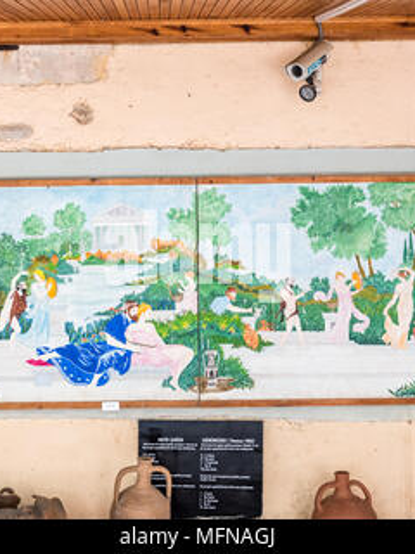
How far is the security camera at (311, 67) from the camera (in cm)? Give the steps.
Edges: (322, 38), (303, 101)
Real size ≈ 26.8 cm
Size in the image = √((322 − 303)² + (101 − 38)²) = 66 px
Focal length ≈ 590 px
Distance = focal length × real size / size in the image = 590 × 26.8 / 66 = 239.6 cm
